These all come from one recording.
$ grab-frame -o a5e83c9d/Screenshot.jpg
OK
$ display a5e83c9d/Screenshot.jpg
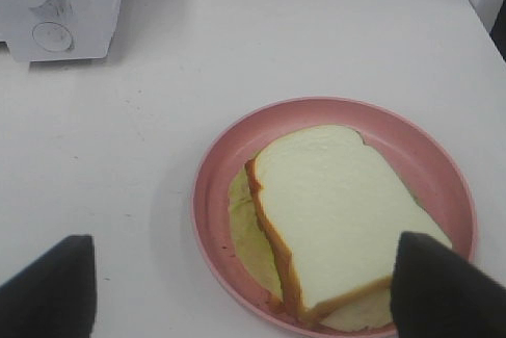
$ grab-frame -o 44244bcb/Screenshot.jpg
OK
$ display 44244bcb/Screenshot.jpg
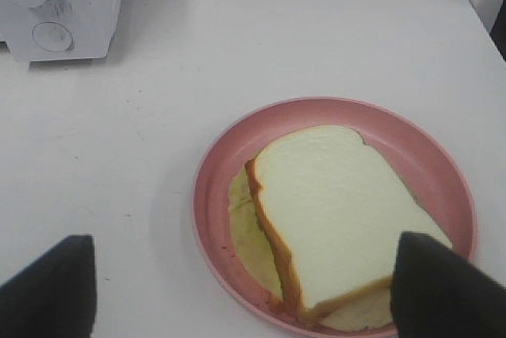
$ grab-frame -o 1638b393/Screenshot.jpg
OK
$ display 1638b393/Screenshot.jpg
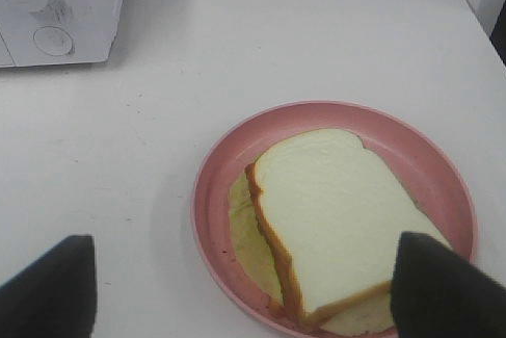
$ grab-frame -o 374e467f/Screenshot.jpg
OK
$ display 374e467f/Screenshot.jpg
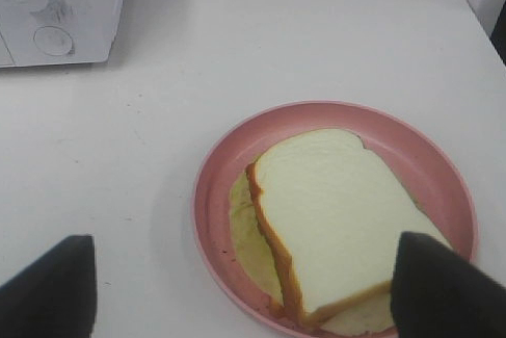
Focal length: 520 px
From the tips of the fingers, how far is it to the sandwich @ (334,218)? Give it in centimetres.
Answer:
24
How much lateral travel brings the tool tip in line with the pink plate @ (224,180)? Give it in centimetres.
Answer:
left by 1
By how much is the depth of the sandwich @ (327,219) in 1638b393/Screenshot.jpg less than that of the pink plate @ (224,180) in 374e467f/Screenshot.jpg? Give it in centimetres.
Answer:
7
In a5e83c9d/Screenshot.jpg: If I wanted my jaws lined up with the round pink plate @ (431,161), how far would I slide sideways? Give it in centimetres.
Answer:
right by 16
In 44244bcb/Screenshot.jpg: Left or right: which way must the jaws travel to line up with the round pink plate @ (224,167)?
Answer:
left
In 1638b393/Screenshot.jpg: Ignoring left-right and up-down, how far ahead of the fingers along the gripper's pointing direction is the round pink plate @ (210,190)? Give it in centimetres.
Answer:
27
